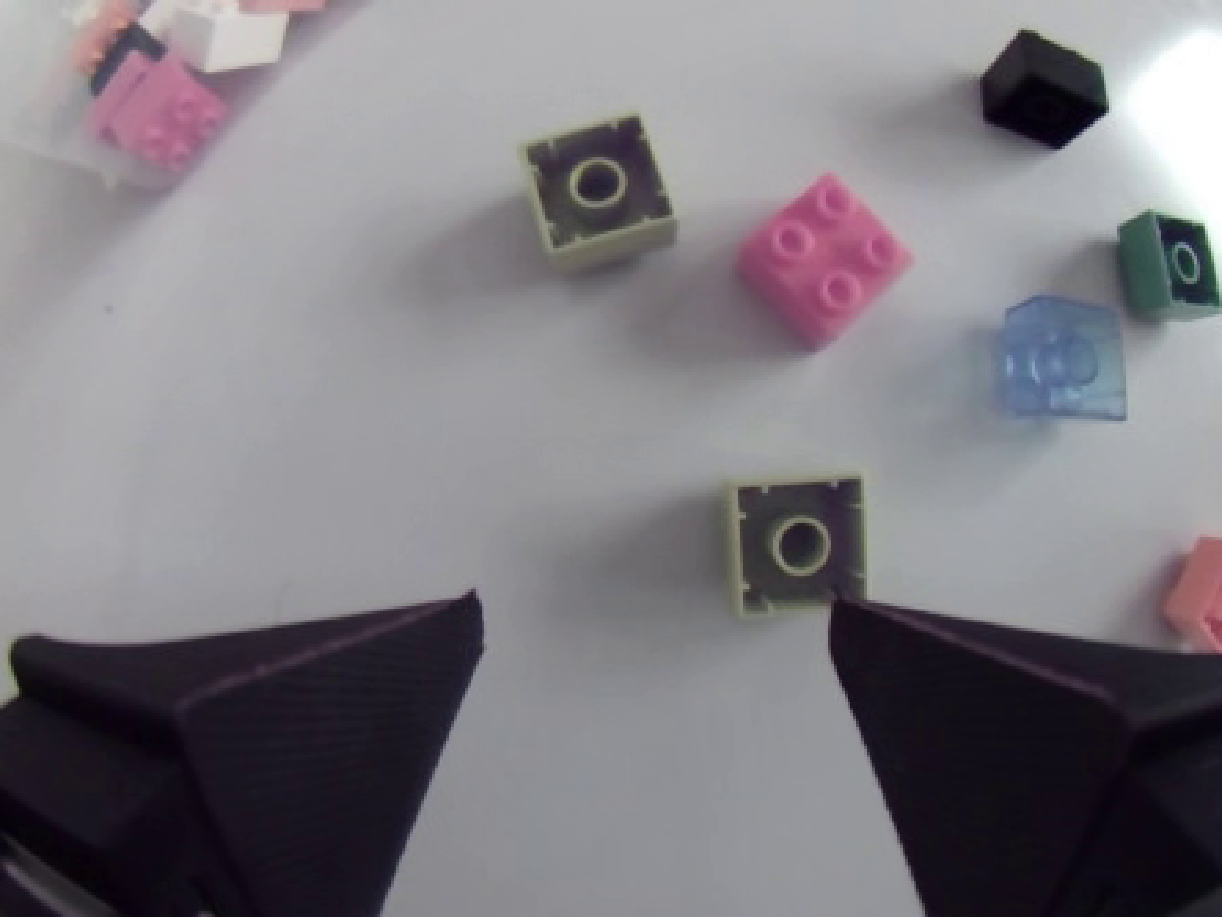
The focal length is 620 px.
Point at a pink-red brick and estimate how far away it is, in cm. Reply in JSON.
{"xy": [824, 262], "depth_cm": 14.0}
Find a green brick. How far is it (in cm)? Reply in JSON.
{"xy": [1168, 262], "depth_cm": 14.0}
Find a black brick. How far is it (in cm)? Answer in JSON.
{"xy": [1044, 86], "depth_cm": 13.2}
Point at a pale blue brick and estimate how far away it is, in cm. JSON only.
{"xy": [1063, 362], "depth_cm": 13.8}
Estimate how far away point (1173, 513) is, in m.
0.158
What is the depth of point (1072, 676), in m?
0.052
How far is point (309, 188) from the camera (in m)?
0.160
